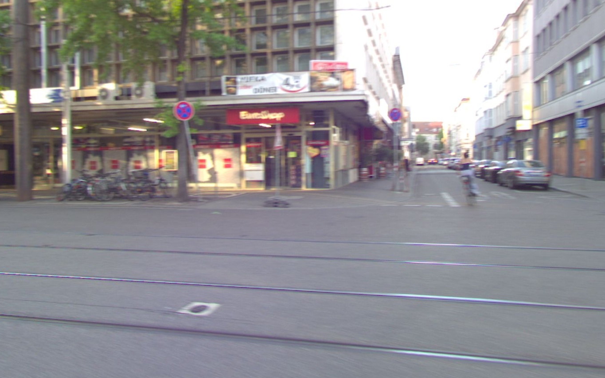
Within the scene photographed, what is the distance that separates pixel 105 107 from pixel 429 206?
13.1 metres

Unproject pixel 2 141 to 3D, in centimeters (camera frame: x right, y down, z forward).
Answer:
(-1661, -260, 2467)

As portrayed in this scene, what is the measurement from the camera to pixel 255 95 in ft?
54.8

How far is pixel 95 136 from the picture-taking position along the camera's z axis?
21.1m

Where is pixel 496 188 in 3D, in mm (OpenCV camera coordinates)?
(10355, -52, 23508)

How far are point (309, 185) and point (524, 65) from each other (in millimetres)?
29950

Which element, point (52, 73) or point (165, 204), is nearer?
point (165, 204)

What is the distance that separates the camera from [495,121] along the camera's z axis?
54125 mm

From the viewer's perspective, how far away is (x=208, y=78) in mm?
17158

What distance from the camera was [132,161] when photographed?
20.6m

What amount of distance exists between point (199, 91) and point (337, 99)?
621cm

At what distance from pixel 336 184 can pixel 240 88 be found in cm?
576

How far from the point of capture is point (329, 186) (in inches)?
725

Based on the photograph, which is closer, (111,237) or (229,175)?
(111,237)

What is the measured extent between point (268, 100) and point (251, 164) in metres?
3.60

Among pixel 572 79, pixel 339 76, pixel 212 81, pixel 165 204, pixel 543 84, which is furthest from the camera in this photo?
pixel 543 84

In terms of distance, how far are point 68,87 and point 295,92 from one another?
28.6 ft

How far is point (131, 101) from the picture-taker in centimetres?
1947

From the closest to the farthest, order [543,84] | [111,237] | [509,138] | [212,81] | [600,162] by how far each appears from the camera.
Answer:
1. [111,237]
2. [212,81]
3. [600,162]
4. [543,84]
5. [509,138]

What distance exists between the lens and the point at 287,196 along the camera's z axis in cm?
1674

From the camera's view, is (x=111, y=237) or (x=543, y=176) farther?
(x=543, y=176)

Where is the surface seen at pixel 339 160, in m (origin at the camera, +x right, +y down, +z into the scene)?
(1.70, -1.27, 19.94)

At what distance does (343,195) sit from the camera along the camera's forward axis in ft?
55.9
